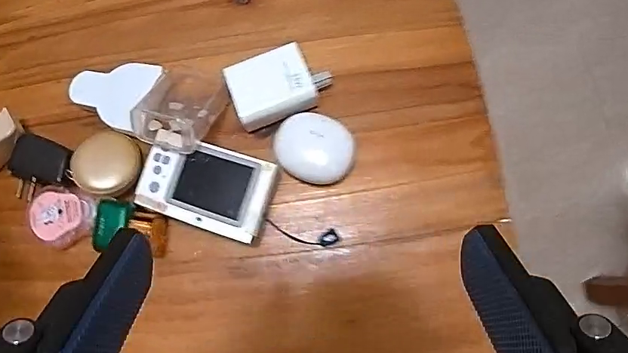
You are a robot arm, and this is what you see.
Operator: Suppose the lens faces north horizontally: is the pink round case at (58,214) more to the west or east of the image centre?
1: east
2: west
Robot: 2
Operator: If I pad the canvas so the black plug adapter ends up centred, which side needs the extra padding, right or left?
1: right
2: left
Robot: 2
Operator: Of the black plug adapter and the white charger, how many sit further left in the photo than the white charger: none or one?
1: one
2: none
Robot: 1
